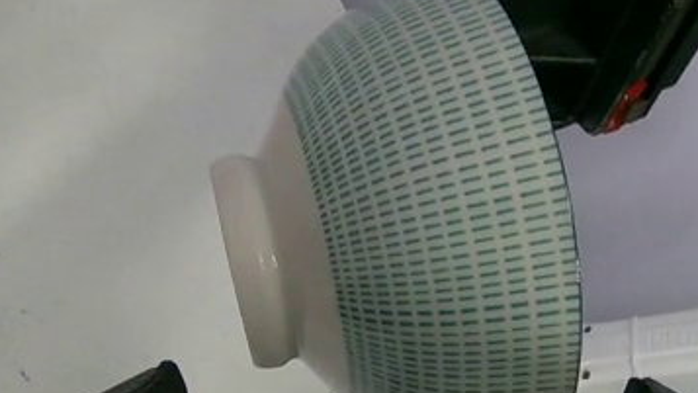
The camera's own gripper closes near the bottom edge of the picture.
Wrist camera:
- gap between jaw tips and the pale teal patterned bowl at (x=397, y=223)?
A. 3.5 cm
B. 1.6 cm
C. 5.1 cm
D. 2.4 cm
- A
